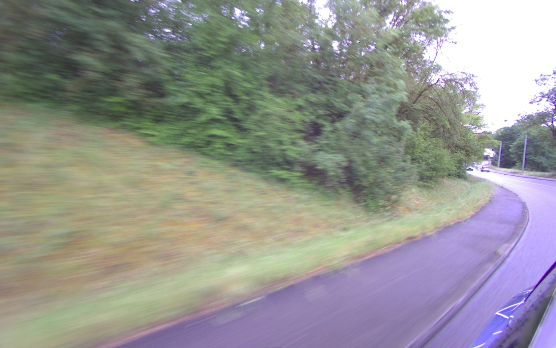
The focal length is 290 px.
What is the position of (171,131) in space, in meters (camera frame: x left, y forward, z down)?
(2.78, 7.75, -1.00)

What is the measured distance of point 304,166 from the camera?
8.94 meters

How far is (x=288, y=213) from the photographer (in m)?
6.92

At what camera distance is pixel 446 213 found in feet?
25.7

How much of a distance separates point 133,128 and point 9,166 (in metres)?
3.17

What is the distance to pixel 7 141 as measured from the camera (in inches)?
213

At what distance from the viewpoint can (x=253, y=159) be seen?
840cm

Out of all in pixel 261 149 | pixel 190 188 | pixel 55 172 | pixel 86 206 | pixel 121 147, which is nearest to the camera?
pixel 86 206

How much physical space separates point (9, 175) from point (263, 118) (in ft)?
18.1

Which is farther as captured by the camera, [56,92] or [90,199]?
[56,92]

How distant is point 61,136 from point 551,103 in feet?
212

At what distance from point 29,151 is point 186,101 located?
3.64 m

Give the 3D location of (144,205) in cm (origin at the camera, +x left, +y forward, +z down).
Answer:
(235, 521, 61)

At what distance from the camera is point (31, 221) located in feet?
13.3

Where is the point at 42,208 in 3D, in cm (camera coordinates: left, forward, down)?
(347, 430, 54)

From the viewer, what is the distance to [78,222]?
434 cm

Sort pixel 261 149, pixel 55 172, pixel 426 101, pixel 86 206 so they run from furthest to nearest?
pixel 426 101
pixel 261 149
pixel 55 172
pixel 86 206

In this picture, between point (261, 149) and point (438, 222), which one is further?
point (261, 149)

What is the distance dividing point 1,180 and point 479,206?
13297 mm

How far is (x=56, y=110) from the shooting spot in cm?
724

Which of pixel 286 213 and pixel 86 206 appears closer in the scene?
pixel 86 206

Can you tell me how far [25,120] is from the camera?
627cm

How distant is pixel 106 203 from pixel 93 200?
21 centimetres
